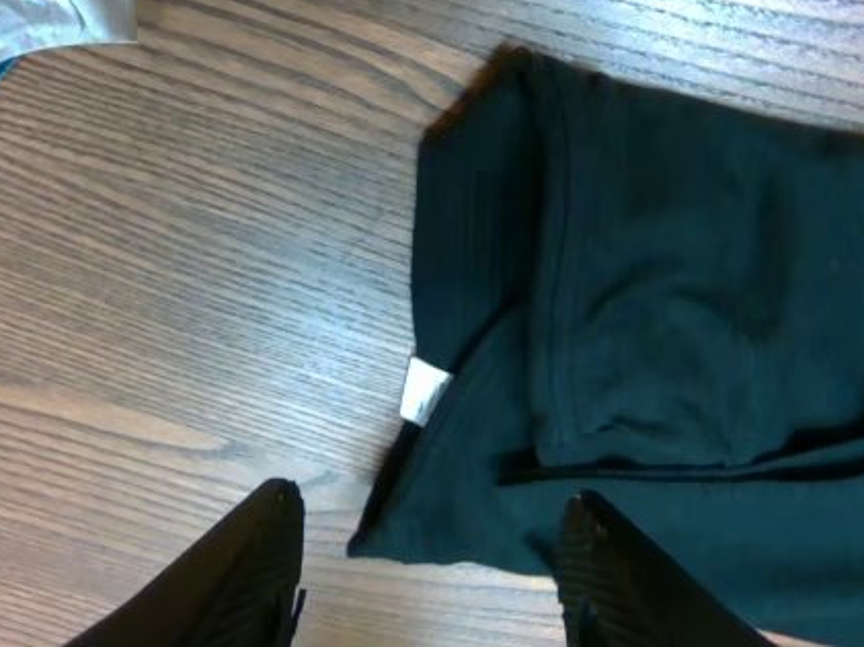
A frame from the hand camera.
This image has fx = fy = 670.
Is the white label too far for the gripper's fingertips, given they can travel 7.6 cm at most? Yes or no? Yes.
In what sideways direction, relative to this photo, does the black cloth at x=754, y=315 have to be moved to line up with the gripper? left
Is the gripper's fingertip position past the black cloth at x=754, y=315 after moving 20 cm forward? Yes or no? Yes.
